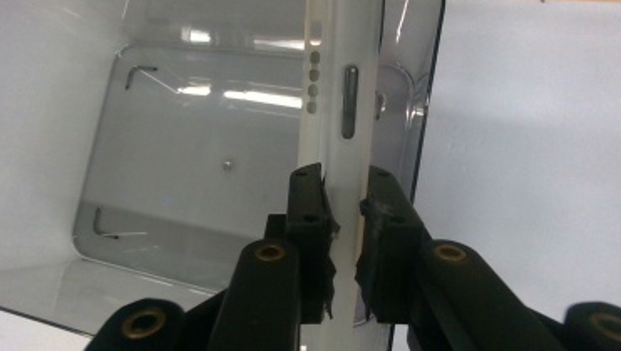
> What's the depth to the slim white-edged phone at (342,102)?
about 8.2 centimetres
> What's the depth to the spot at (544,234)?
about 20.7 centimetres
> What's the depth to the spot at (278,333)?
about 5.3 centimetres
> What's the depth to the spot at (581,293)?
about 20.0 centimetres
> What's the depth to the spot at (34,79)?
about 21.7 centimetres
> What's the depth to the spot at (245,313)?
about 5.7 centimetres
